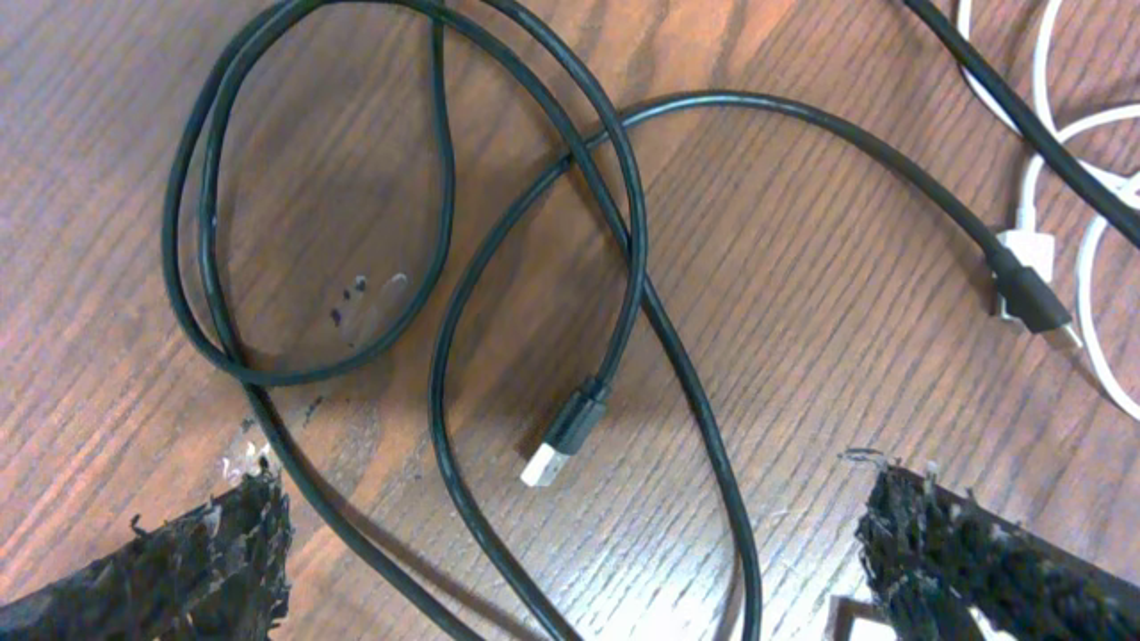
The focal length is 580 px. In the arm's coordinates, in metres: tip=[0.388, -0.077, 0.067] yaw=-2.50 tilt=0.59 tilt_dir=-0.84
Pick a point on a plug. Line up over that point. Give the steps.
Plug: at (583, 408)
Spot straight below the gripper: (579, 477)
Offset right in the image: about 0.001 m
Offset up in the image: about 0.020 m
Image right, in the arm's axes = (cos(yaw), sin(yaw)) = (cos(-2.50), sin(-2.50)) = (-0.801, -0.598)
Image up, in the arm's axes = (-sin(yaw), cos(yaw)) = (0.598, -0.801)
Move = offset right * image right + offset up * image up = 0.001 * (-0.801, -0.598) + 0.020 * (0.598, -0.801) = (0.011, -0.017) m
New position = tip + move = (0.388, -0.077) + (0.011, -0.017) = (0.399, -0.094) m
Distance to move = sqrt(0.011^2 + (-0.017)^2) = 0.02025 m
Lined up before the move (within 0.02 m)? 0.02025 >= 0.02, so no
